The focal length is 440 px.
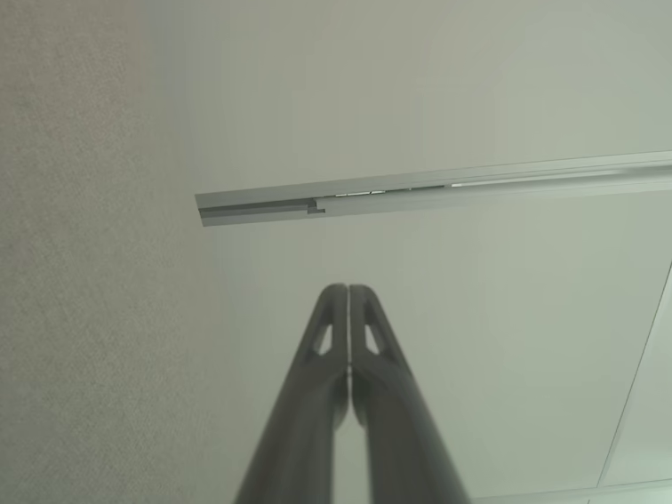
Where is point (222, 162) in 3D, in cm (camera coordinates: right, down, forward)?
(-20.3, -16.1, 80.0)

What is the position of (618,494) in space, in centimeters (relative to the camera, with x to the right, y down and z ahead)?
(86.6, 74.6, 125.5)

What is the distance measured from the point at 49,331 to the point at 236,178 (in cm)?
60.6

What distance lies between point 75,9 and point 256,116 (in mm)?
480

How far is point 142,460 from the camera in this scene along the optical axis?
12.28 inches

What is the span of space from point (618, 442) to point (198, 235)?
1283 mm

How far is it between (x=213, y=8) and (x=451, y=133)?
0.436m

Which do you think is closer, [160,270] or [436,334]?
[160,270]

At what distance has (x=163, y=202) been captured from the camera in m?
0.396

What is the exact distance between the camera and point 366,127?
0.775m

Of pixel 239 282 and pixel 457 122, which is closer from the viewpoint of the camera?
pixel 457 122

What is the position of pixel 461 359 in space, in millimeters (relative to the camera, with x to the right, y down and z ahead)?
(299, 256, 1020)

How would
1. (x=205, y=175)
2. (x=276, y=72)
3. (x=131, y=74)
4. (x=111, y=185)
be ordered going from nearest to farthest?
(x=111, y=185) → (x=131, y=74) → (x=276, y=72) → (x=205, y=175)

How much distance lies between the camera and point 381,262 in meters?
0.907

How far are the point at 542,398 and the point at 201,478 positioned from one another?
0.950 metres

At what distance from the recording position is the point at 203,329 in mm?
461

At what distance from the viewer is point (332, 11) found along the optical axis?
2.251 feet

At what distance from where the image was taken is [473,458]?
117.4cm

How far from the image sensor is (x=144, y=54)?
0.403 metres

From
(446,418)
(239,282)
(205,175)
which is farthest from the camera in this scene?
(446,418)

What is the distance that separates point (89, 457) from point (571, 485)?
4.684 feet

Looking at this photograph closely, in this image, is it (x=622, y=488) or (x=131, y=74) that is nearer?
(x=131, y=74)

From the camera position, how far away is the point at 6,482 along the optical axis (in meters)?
0.203
